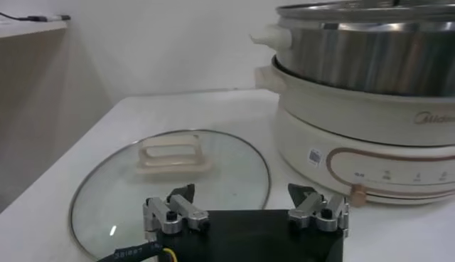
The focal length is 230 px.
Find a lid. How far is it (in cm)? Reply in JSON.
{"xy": [207, 158], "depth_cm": 34.8}
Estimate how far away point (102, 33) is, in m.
0.600
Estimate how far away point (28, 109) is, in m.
0.693
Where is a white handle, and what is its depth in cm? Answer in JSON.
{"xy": [190, 163], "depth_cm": 33.9}
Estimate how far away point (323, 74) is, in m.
0.251
